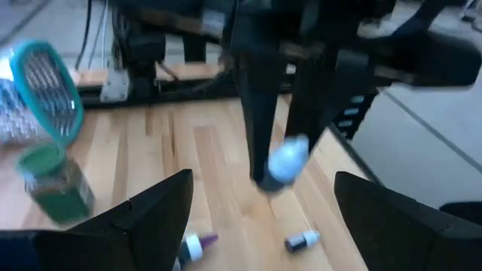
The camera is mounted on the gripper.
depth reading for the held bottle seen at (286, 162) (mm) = 120
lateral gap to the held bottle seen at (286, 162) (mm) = right: 11
